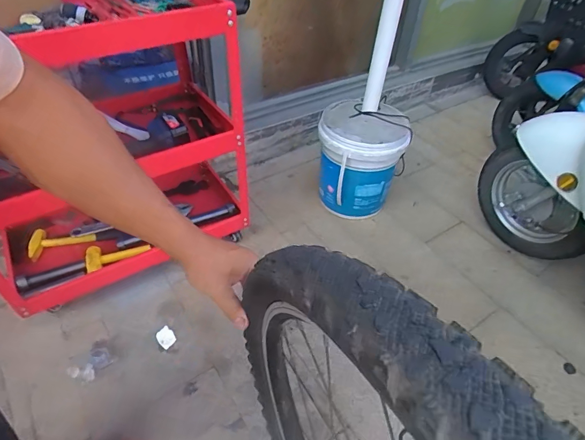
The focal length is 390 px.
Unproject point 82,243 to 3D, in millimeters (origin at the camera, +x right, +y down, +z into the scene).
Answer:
(-603, 68, 1106)

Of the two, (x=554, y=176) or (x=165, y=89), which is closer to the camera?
(x=554, y=176)

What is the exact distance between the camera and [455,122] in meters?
1.737

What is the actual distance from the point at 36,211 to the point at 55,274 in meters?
0.278

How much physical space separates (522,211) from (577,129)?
290 millimetres

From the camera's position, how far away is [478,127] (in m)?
1.702

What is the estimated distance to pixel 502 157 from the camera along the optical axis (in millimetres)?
1124

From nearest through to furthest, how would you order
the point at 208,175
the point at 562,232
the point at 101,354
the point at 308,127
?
the point at 101,354 → the point at 562,232 → the point at 208,175 → the point at 308,127

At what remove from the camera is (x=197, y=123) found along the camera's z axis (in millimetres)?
1077

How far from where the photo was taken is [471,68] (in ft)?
6.002

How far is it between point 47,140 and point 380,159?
935mm

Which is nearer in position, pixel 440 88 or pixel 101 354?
pixel 101 354

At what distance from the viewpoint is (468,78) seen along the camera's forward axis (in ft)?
6.141

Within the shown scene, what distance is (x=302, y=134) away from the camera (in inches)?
62.43

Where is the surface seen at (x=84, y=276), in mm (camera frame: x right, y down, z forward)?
(-544, 148, 1011)

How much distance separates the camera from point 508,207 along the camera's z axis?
1.171 meters

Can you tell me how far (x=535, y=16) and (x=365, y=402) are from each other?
171.9 cm

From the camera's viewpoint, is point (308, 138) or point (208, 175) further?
point (308, 138)

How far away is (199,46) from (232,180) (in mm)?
491

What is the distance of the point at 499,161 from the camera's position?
44.75 inches

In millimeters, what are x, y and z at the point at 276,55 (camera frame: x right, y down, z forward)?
(-58, -605, 1421)

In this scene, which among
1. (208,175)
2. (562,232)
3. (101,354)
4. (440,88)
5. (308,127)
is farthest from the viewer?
(440,88)

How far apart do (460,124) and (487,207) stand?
2.155ft
